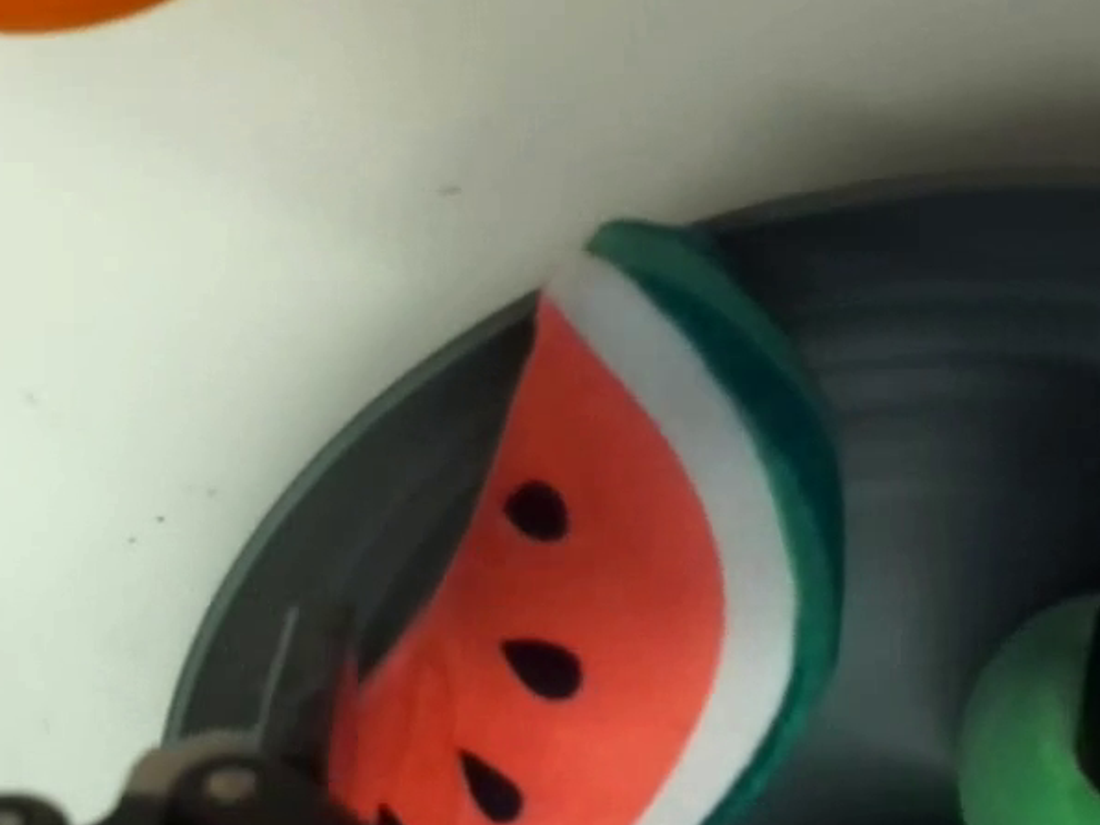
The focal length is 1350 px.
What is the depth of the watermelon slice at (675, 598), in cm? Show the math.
Physical size ≈ 4.8 cm
Edges: (480, 501), (828, 675)
Apparent size = sqrt((828 - 480)^2 + (675 - 501)^2) = 389 px
Depth = focal length * physical size / apparent size = 1350 * 4.8 / 389 = 16.7 cm
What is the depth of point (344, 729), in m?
0.141
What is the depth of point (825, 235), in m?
0.161
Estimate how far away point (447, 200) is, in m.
0.202
